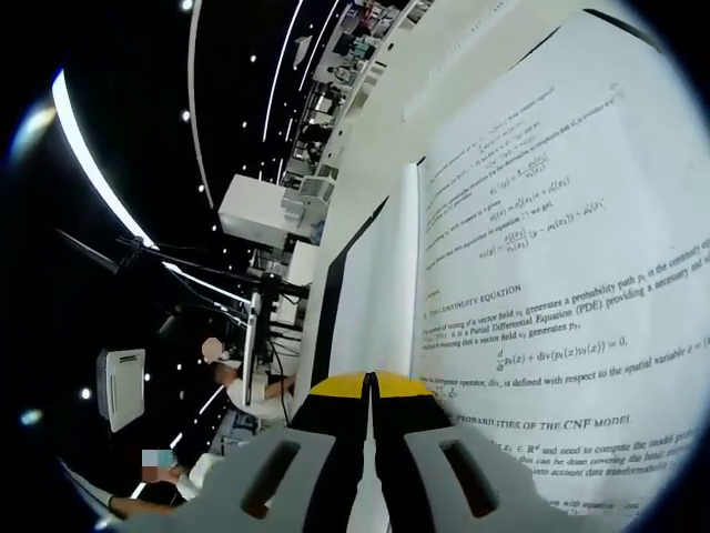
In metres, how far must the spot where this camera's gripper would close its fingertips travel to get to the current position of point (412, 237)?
0.090

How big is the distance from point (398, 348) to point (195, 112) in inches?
140.79

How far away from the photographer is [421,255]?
0.131 m

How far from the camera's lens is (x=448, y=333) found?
3.67 inches

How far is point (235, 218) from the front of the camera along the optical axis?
395.0 cm

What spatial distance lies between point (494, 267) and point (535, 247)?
1.9 cm

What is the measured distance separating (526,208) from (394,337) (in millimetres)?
98

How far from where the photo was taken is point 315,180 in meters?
2.939

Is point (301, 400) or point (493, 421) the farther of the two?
point (301, 400)

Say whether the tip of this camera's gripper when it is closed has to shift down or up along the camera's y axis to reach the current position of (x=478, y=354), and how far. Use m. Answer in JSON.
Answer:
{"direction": "up", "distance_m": 0.031}

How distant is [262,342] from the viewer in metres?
0.530

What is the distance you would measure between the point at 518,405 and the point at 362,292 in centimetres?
18.3

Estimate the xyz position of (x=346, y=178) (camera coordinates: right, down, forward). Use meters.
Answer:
(-0.045, -0.231, 0.549)

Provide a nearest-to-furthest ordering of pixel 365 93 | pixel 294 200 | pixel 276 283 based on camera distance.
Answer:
pixel 276 283
pixel 365 93
pixel 294 200

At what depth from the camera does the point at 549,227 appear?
0.059m

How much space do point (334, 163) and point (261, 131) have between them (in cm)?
321.1

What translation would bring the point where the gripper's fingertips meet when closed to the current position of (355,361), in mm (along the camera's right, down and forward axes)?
(-12, 16, 67)

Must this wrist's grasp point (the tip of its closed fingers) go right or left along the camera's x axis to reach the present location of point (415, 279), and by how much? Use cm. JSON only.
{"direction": "right", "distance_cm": 2.5}

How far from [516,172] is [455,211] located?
39 millimetres

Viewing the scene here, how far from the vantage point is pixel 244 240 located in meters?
4.773

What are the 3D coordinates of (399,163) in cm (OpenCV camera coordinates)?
(3.8, -11.7, 23.5)

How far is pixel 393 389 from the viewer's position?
91 mm

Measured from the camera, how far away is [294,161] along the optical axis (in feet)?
15.452

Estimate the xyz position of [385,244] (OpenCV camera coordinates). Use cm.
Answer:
(1.7, -2.2, 19.3)

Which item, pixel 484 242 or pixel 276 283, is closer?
pixel 484 242

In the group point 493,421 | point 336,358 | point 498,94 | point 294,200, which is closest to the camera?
point 493,421

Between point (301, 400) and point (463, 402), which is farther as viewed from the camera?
point (301, 400)
